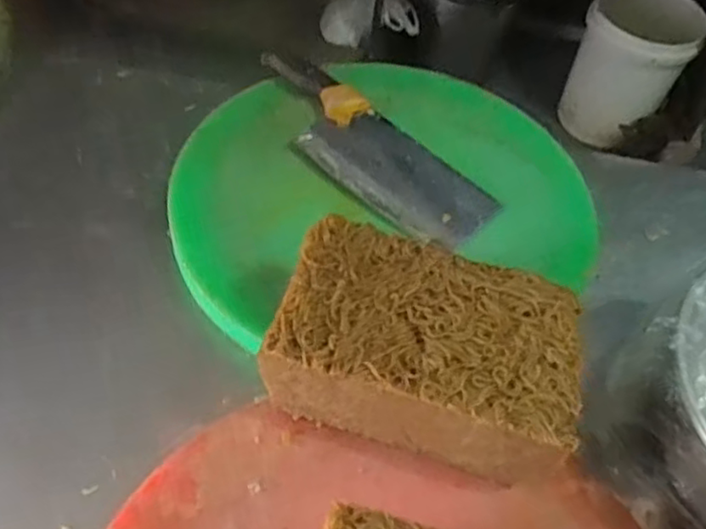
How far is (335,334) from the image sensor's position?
46.1 cm

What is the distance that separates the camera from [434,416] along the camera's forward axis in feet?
1.434

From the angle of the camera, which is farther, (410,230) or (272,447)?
(410,230)

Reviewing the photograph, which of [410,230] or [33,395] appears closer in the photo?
[33,395]

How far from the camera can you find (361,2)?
5.535 feet

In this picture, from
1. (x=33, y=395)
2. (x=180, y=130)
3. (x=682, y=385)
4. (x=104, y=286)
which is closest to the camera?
(x=682, y=385)

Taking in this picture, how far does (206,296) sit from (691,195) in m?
0.518

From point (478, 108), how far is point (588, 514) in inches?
17.18

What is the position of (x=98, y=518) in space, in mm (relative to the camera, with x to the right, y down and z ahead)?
(-181, 181, 471)

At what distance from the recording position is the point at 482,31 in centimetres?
187.4

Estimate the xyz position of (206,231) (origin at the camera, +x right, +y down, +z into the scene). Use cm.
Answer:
(-13.2, -3.0, 60.4)

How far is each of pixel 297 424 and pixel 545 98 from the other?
1.663 meters

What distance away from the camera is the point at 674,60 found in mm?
1719

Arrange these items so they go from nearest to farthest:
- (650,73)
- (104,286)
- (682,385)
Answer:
(682,385) < (104,286) < (650,73)

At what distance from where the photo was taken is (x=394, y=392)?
0.439m

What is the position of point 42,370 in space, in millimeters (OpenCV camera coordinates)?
(-251, 86, 537)

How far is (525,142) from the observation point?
70.6cm

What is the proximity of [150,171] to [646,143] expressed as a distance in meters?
1.449

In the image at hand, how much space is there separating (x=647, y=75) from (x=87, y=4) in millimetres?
1465

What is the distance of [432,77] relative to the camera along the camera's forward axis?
0.749 metres

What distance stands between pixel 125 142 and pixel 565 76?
4.930 feet

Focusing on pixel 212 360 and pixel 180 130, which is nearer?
pixel 212 360

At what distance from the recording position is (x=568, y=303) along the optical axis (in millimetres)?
490
